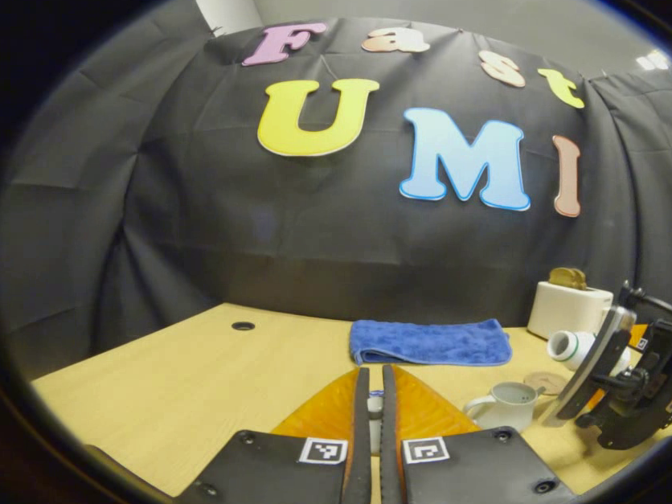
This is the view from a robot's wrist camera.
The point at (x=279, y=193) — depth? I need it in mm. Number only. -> 671
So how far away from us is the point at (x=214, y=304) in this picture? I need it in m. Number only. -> 0.740
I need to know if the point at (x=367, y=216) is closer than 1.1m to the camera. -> yes
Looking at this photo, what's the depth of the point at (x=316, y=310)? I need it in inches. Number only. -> 27.5
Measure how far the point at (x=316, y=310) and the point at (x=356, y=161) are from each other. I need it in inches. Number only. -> 18.5
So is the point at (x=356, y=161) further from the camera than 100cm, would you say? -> no
